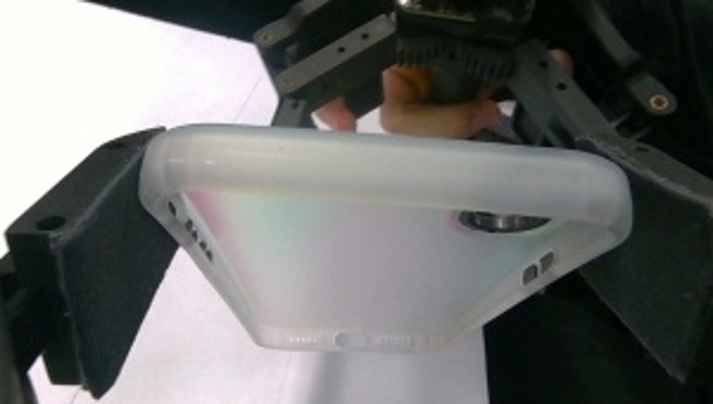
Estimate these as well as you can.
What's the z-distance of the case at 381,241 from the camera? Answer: 10 cm
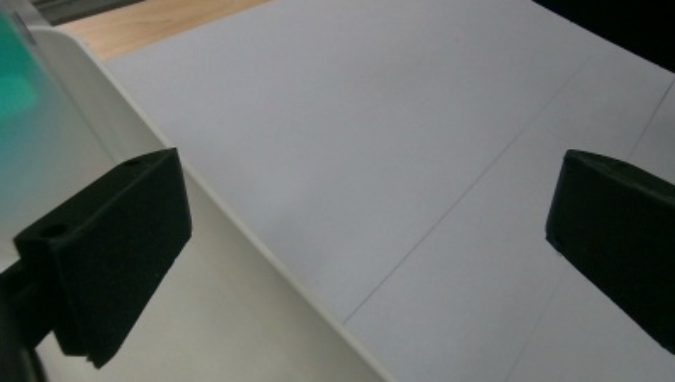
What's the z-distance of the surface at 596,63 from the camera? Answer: 45 cm
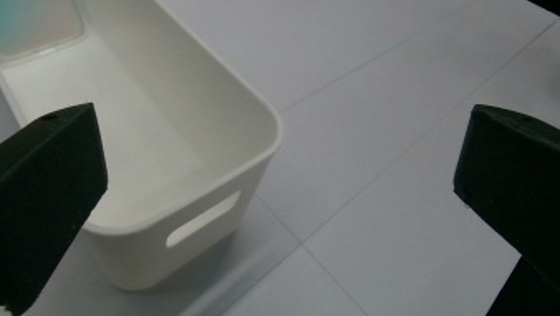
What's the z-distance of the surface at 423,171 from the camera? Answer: 30 cm
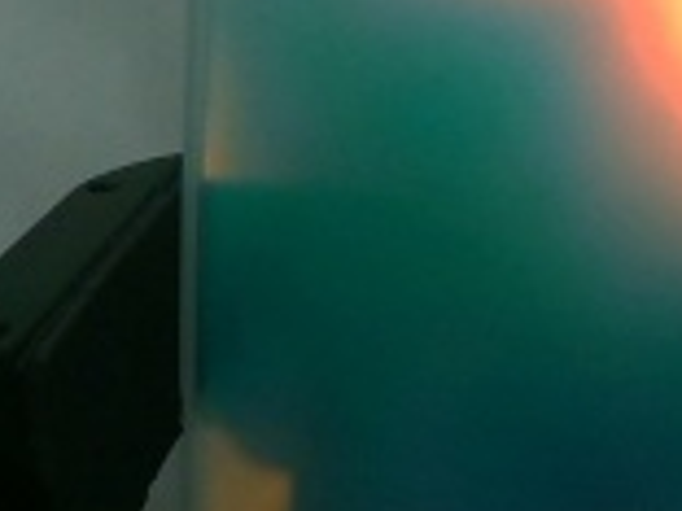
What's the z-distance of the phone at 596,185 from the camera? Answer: 7 cm
